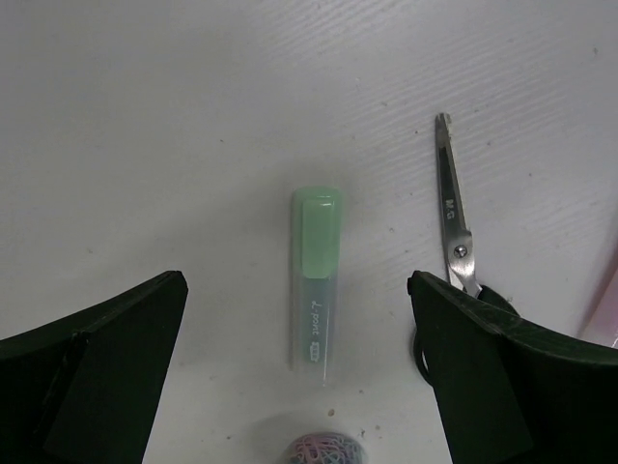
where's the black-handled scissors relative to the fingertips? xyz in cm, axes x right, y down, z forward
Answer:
(8.4, -1.2, 5.1)
